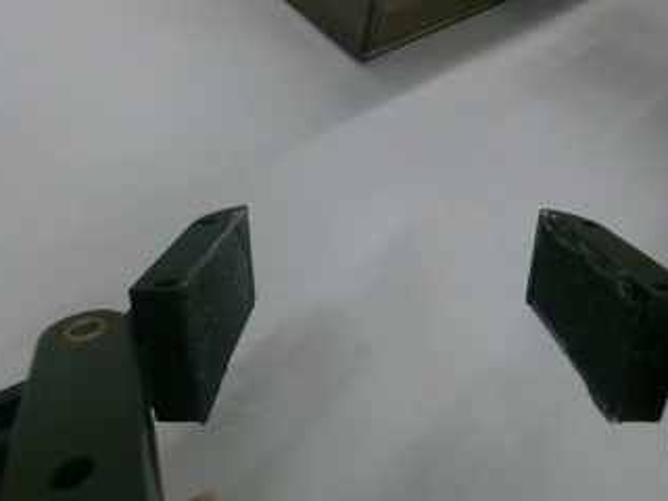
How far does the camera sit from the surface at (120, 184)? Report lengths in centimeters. 15.8 centimeters.
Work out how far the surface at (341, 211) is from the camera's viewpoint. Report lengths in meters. 0.162 meters.
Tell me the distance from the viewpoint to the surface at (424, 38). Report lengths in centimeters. 22.3 centimeters.
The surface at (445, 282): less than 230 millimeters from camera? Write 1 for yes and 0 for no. 1
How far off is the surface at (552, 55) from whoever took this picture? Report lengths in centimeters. 23.0 centimeters.
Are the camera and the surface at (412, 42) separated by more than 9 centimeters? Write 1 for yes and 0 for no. 1
